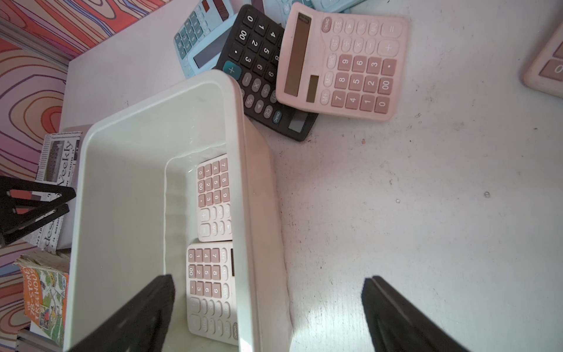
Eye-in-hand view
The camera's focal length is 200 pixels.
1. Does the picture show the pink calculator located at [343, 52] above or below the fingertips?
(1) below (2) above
(2) above
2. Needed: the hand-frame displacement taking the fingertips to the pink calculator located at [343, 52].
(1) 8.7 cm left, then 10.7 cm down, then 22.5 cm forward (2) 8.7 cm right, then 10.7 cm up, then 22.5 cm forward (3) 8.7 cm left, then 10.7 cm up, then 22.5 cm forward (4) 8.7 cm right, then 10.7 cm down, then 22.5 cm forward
(2) 8.7 cm right, then 10.7 cm up, then 22.5 cm forward
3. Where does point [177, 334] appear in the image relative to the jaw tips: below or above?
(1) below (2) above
(1) below
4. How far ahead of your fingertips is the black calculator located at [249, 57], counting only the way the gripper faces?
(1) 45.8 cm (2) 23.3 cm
(2) 23.3 cm
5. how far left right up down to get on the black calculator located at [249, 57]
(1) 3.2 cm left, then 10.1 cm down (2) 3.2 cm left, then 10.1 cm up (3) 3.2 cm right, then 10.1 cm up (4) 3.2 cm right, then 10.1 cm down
(2) 3.2 cm left, then 10.1 cm up
